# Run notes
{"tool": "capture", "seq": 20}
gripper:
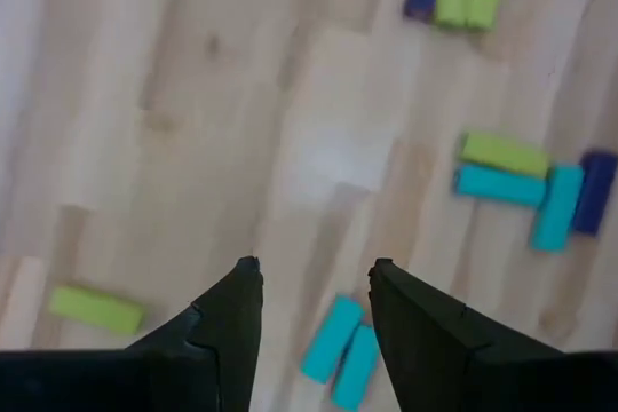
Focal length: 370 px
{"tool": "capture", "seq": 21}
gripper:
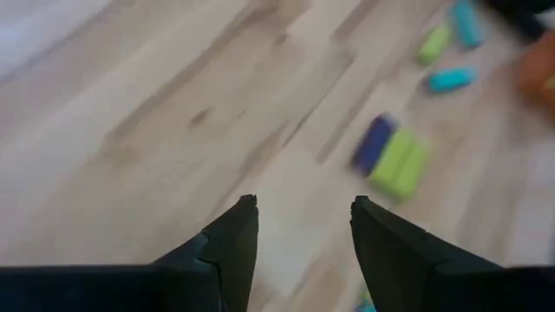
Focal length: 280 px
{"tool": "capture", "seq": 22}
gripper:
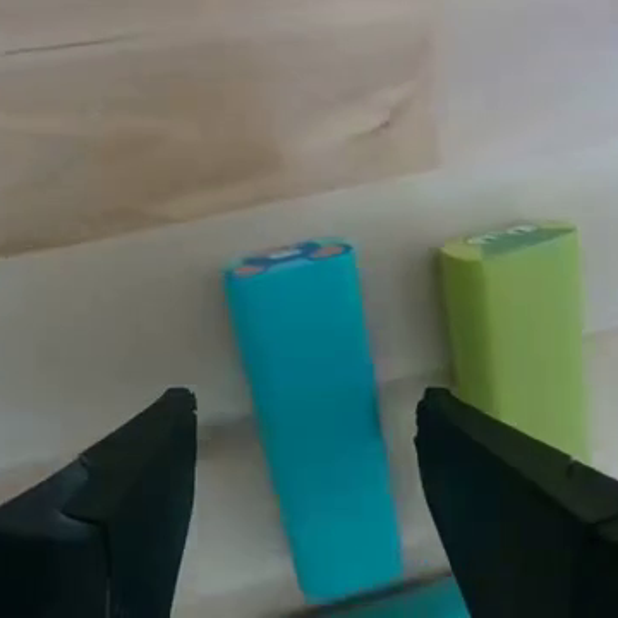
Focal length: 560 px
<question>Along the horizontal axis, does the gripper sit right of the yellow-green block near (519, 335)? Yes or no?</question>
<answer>No</answer>
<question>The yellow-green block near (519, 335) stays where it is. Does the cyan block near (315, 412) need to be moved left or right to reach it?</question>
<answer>Right</answer>
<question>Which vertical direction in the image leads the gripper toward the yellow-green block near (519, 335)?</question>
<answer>Up</answer>
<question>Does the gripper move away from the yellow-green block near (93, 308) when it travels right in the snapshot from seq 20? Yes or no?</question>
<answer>Yes</answer>
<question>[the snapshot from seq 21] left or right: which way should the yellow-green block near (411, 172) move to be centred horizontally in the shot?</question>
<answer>Left</answer>
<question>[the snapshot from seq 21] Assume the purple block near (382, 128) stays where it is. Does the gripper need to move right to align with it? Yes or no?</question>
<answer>Yes</answer>
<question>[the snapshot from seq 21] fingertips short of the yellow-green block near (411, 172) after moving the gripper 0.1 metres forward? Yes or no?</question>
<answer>Yes</answer>
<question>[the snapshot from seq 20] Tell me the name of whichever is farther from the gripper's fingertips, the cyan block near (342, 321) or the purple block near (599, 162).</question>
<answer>The purple block</answer>
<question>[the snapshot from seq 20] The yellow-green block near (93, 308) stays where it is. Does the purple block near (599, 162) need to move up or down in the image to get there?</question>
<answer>Down</answer>
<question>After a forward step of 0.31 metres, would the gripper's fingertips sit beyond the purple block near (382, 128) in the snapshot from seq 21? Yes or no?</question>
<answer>Yes</answer>
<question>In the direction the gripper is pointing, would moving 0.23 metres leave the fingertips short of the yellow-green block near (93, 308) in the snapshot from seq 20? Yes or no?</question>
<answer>No</answer>
